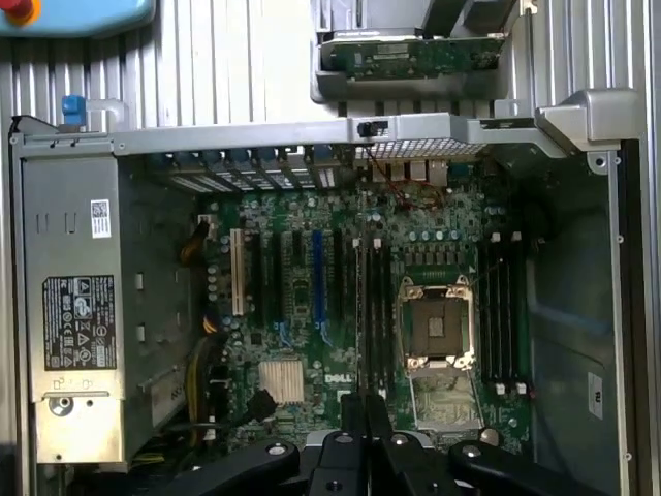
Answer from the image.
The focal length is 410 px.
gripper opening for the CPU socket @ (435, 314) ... 0.076 metres
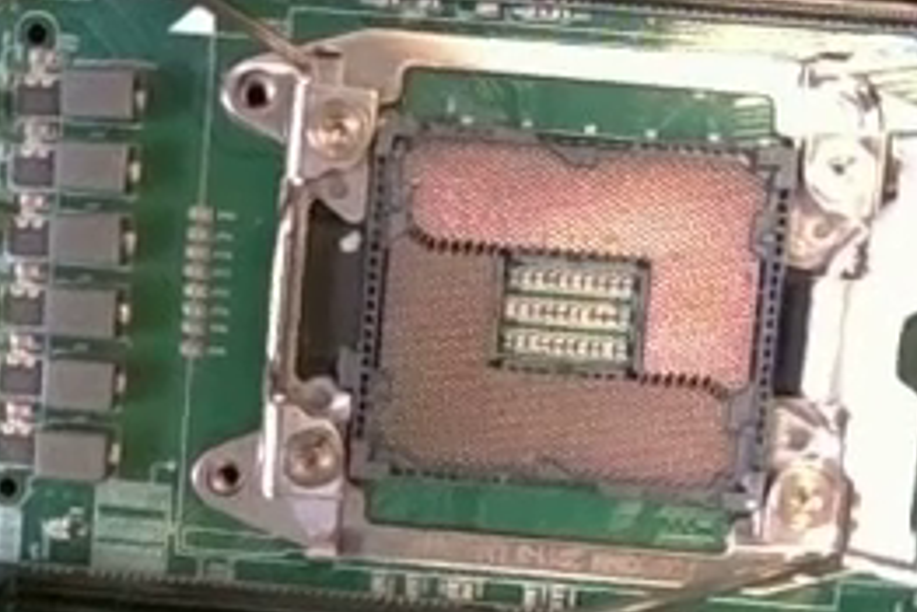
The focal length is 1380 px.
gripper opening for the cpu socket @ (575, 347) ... 0.087 metres
